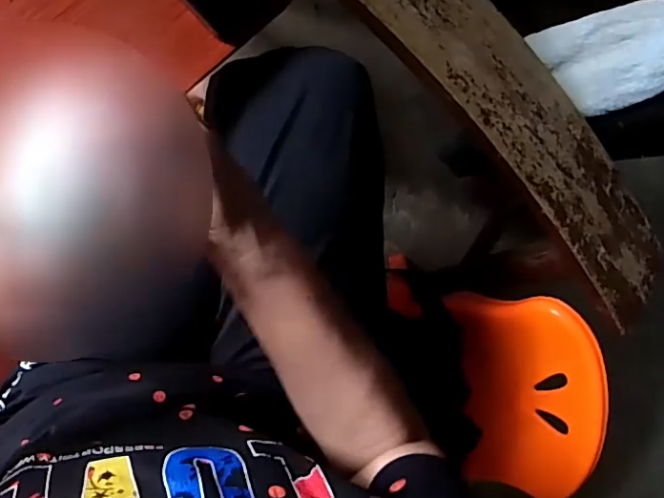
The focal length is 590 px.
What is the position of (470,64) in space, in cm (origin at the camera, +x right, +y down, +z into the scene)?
(16.3, -19.4, 61.6)

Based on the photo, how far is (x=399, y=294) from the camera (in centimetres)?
90.0

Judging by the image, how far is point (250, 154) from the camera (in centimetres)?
50.3

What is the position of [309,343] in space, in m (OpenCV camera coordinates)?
(-0.013, 0.057, 0.356)

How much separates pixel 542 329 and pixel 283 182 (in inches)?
17.72

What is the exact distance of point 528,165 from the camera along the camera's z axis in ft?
2.124

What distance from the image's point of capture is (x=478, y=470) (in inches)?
34.72

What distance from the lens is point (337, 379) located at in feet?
1.197

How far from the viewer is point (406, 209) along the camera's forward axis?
1.183 metres

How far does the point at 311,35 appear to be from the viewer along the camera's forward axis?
3.616 ft

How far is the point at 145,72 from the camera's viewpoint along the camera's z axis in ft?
1.539

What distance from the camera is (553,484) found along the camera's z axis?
2.491 ft

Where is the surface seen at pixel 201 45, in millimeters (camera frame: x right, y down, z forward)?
(-107, -179, 486)
